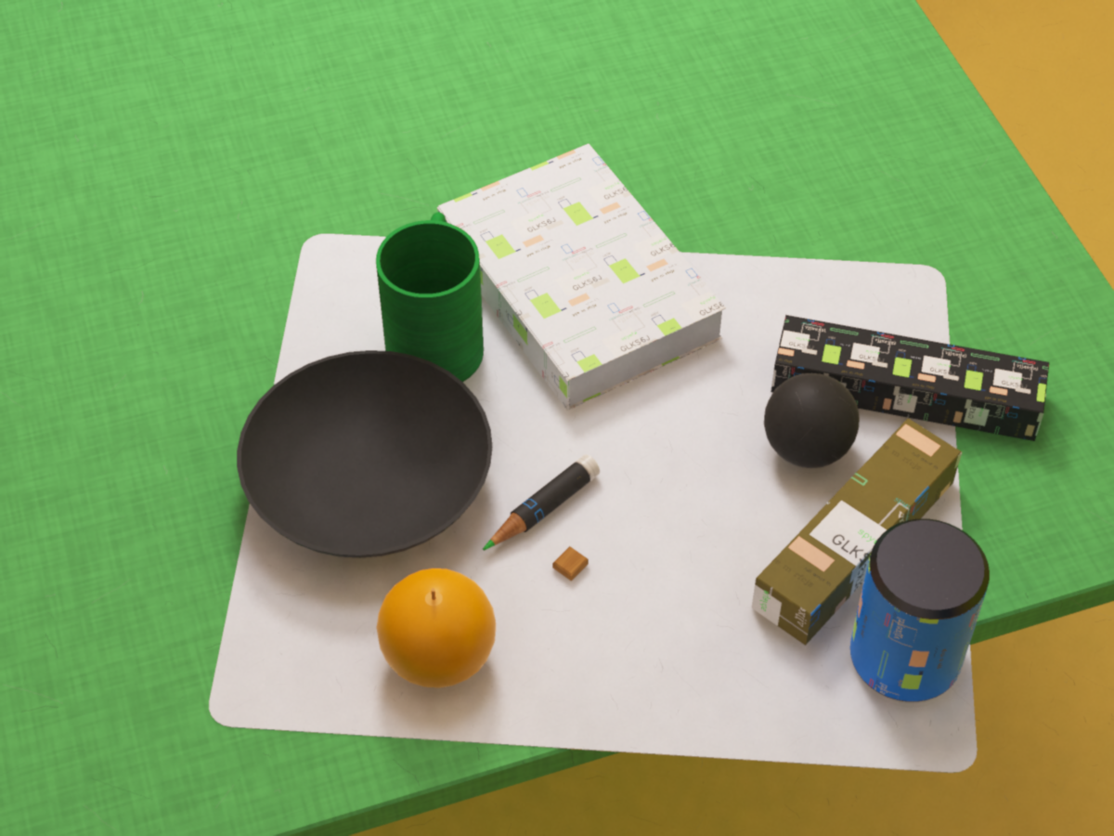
1. Along the camera's depth axis, how much farther is the spot at [382, 433] than the can near [918, 608]?
roughly 0.7 ft
2. Along the camera's depth axis, how much farther is the spot at [1054, 625] than the spot at [401, 371]?
roughly 2.3 ft
3. Estimate the camera's range to the ball near [811, 420].
roughly 4.4 ft
